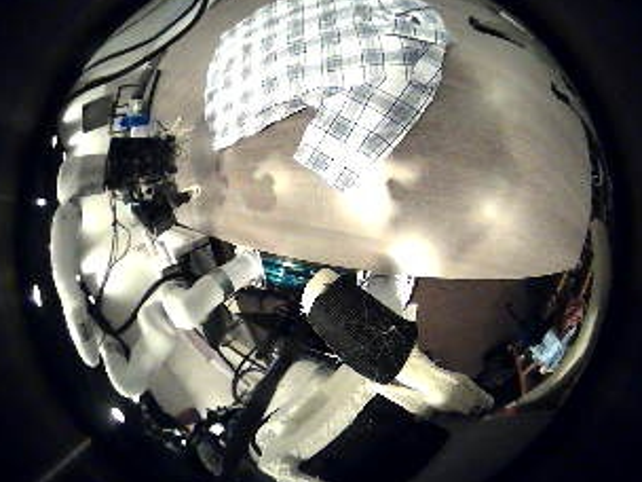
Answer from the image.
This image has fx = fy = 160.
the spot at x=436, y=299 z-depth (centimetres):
102.4
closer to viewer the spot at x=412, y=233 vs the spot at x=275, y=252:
spot at x=412, y=233
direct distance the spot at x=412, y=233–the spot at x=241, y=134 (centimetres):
38.3
